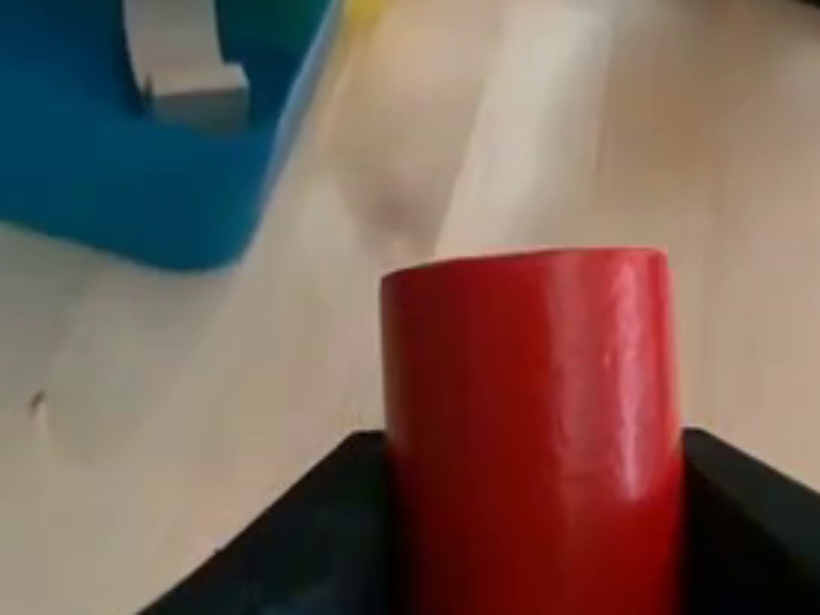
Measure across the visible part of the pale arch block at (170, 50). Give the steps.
Actual size ~ 2.8 cm
Edge pixels: (132, 64), (214, 36)
Apparent size = sqrt((214 - 132)**2 + (64 - 36)**2) = 87 px
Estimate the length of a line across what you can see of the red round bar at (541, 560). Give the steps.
Actual size ~ 2.6 cm
Edge pixels: (401, 567), (684, 553)
Apparent size = sqrt((684 - 401)**2 + (567 - 553)**2) = 283 px
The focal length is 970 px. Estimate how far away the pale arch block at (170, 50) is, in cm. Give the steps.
Distance from the camera = focal length * actual size / apparent size = 970 * 2.8 / 87 = 31.2 cm
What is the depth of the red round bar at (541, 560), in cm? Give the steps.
Distance from the camera = focal length * actual size / apparent size = 970 * 2.6 / 283 = 8.9 cm
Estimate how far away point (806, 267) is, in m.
0.352
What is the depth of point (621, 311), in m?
0.087
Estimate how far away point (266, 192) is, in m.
0.289
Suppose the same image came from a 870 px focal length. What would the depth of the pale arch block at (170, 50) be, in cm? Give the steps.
Distance from the camera = focal length * actual size / apparent size = 870 * 2.8 / 87 = 28.0 cm
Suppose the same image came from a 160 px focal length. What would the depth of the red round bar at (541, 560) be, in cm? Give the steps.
Distance from the camera = focal length * actual size / apparent size = 160 * 2.6 / 283 = 1.5 cm
